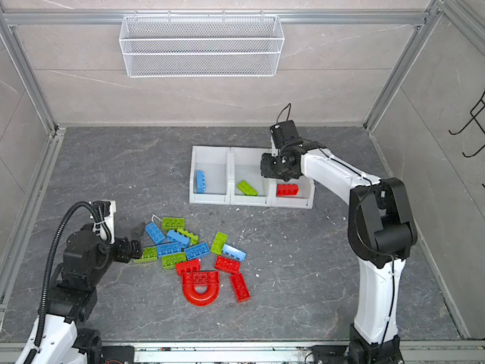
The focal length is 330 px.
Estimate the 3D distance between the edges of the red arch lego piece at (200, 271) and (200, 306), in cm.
8.3
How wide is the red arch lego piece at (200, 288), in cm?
9.1
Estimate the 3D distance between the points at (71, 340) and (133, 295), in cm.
30.5
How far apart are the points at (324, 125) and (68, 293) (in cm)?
104.1
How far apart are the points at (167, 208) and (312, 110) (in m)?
0.647
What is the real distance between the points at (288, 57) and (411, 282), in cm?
71.6
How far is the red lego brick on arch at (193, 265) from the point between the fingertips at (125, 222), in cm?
21.3
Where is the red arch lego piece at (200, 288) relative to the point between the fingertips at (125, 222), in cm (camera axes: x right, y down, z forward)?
18.6, 17.9, 3.9
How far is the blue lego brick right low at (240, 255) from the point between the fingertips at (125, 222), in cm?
31.5
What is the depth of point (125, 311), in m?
0.831
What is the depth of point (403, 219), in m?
0.562
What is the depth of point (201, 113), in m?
1.237
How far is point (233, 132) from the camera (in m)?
1.218
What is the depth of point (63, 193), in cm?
104.9
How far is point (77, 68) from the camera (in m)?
1.084
